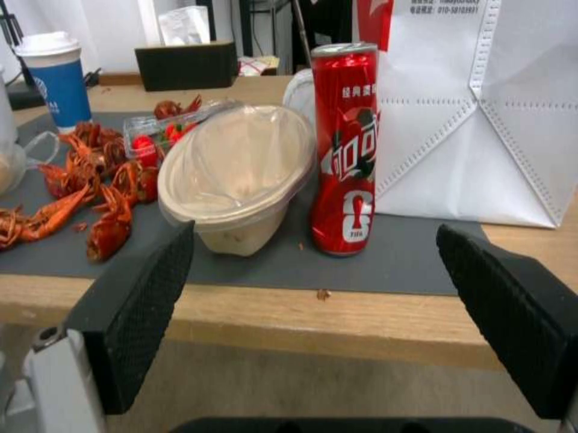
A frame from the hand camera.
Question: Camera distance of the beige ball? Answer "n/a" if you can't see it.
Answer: n/a

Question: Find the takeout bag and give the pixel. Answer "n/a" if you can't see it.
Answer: column 482, row 119

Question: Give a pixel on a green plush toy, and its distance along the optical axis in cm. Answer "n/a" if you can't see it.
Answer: n/a

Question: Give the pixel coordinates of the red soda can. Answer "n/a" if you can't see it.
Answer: column 347, row 151

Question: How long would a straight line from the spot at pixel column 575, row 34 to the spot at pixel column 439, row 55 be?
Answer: 9.9 centimeters.

